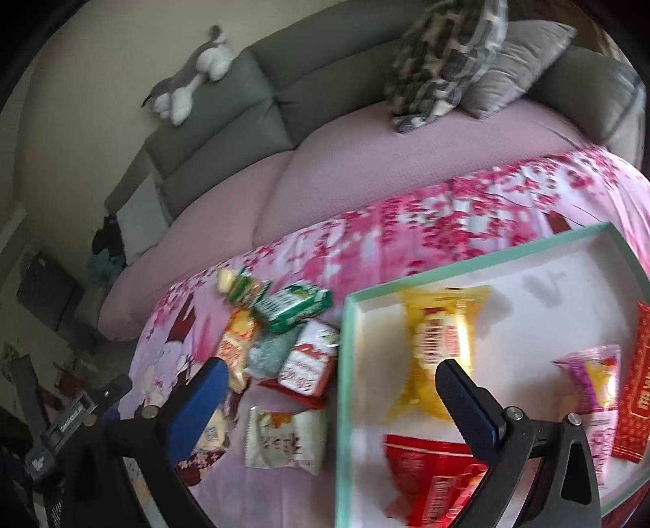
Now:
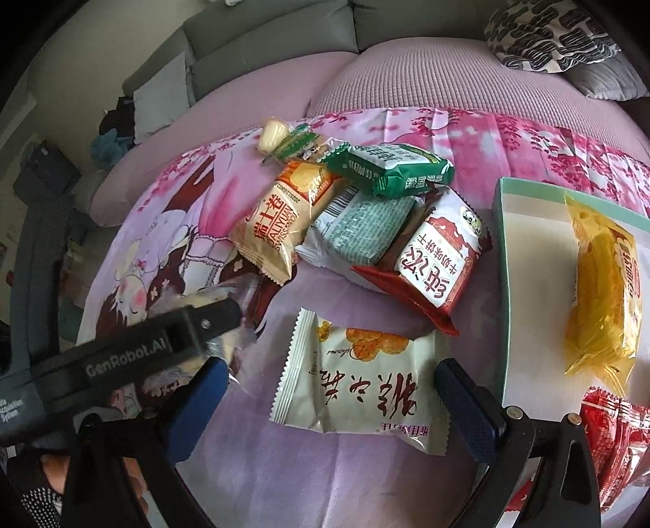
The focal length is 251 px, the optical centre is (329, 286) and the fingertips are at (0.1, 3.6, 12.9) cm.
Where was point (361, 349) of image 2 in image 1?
[275, 422]
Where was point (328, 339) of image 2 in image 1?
[262, 419]
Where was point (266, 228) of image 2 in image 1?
[224, 361]
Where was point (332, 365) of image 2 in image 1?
[265, 433]
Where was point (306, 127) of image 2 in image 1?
[246, 270]
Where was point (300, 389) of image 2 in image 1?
[256, 447]
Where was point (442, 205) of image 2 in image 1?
[303, 335]
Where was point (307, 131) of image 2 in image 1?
[245, 275]
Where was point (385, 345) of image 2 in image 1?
[284, 419]
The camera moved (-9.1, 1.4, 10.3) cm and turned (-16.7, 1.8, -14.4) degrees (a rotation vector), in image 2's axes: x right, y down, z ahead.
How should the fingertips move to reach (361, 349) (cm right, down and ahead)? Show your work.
Match in image 1: (275, 422)
Lens distortion: too large to triangulate
Estimated depth ≈ 11.9 cm
Right of the camera = (x - centre x) × depth / focal length = (361 - 329) × 11.9 / 251 = 1.5 cm
Down from the camera = (y - centre y) × depth / focal length = (349 - 286) × 11.9 / 251 = 3.0 cm
Offset = (right, down, depth) - fingertips = (1.5, 3.0, 11.9) - (0.1, 3.6, 12.9) = (1.4, -0.6, -1.0) cm
Is that point where the fingertips would close? yes
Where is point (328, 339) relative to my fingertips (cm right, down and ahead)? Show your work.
Match in image 1: (262, 419)
Lens distortion: too large to triangulate
Estimated depth ≈ 13.0 cm
Right of the camera = (x - centre x) × depth / focal length = (328 - 329) × 13.0 / 251 = -0.1 cm
Down from the camera = (y - centre y) × depth / focal length = (339 - 286) × 13.0 / 251 = 2.7 cm
Offset = (right, down, depth) - fingertips = (-0.1, 2.7, 13.0) - (0.1, 3.6, 12.9) = (-0.2, -0.9, 0.1) cm
Is that point where the fingertips would close? yes
